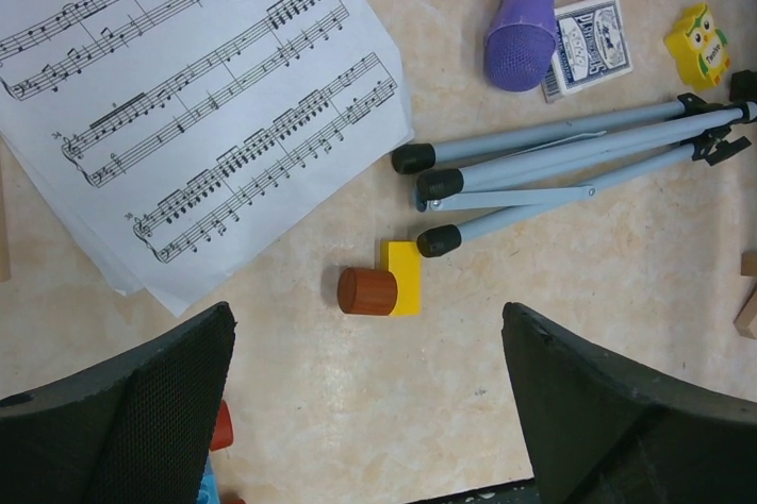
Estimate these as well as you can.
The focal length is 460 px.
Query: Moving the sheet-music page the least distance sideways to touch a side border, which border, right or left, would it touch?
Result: Left.
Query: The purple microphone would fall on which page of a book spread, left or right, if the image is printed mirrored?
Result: Left.
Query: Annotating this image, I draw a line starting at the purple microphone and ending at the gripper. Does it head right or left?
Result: Left.
